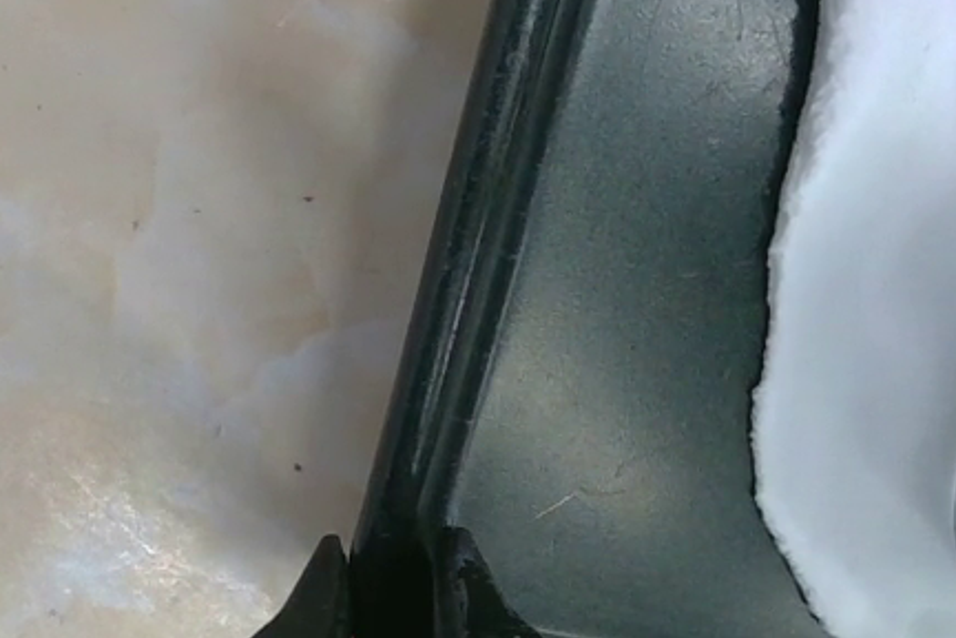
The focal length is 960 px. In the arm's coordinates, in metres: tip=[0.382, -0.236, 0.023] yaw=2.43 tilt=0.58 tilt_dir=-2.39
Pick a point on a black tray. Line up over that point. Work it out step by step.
Black tray: pixel (565, 450)
Spot straight below the gripper: (402, 551)
Error right in the picture ≈ 0.027 m
Error up in the picture ≈ 0.015 m
Picture right, in the arm's axes = (cos(yaw), sin(yaw)) = (cos(2.43), sin(2.43)) = (-0.757, 0.653)
Picture up, in the arm's axes = (-sin(yaw), cos(yaw)) = (-0.653, -0.757)
Move = error right × picture right + error up × picture up = 0.027 × (-0.757, 0.653) + 0.015 × (-0.653, -0.757) = (-0.030, 0.006) m
New position = tip + move = (0.382, -0.236) + (-0.030, 0.006) = (0.352, -0.230) m
Distance to move = √((-0.030)² + 0.006²) = 0.031 m
Lined up before moving (within 0.02 m)? 0.031 ≥ 0.02, so no
